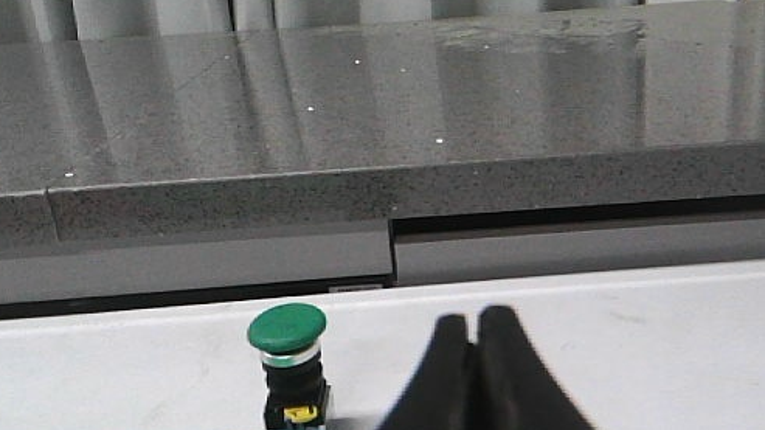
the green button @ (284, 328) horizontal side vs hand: Left.
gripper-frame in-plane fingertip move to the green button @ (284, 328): Left by 96 millimetres, then down by 141 millimetres.
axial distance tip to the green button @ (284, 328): 228 millimetres.
